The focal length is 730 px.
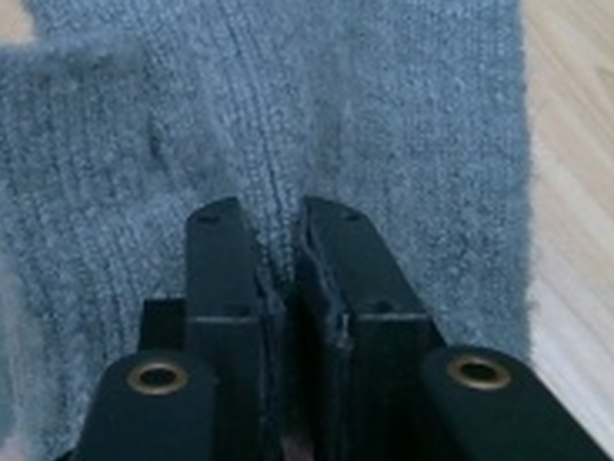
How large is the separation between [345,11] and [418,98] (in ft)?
0.060

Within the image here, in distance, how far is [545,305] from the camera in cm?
23.8

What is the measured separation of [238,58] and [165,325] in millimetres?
42

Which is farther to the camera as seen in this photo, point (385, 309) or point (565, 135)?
point (565, 135)

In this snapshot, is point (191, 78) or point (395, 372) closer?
point (395, 372)

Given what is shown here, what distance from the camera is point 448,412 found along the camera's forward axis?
66mm

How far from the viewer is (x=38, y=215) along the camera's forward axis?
0.095 metres

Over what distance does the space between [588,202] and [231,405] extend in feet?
0.679

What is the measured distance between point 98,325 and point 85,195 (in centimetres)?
1.8

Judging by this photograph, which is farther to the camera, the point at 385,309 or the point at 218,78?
the point at 218,78

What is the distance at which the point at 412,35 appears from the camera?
12.0 centimetres

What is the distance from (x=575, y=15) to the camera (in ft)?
0.897

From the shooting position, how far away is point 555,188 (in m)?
0.251

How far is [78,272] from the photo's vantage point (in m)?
0.096

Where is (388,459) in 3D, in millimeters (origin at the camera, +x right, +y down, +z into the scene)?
(8, 23, 76)

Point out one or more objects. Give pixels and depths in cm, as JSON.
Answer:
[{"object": "glove", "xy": [255, 25], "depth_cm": 10.8}]

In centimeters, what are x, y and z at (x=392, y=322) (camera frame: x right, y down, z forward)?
(0.8, 0.9, 7.3)

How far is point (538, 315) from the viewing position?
0.236 meters
